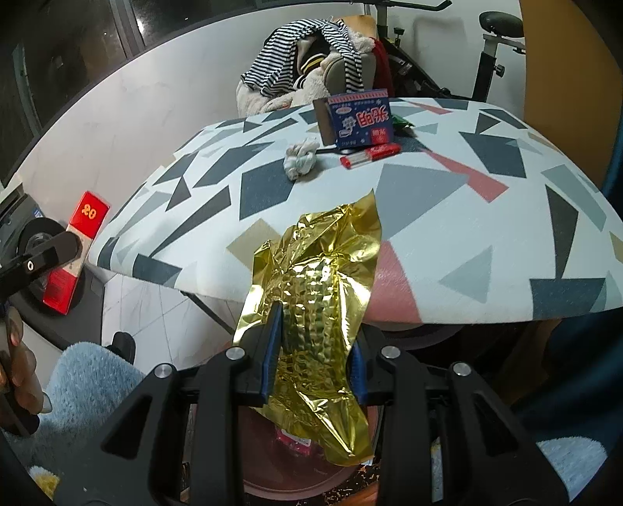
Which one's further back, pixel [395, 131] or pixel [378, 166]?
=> Pixel [395, 131].
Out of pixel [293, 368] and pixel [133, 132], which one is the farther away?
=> Pixel [133, 132].
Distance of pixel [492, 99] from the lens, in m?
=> 0.745 meters.
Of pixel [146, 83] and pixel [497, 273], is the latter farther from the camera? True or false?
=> False.
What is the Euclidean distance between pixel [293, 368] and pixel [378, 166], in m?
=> 0.254 meters.
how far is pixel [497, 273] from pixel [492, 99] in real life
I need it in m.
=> 1.219 meters.
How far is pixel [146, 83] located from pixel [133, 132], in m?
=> 0.254 meters.
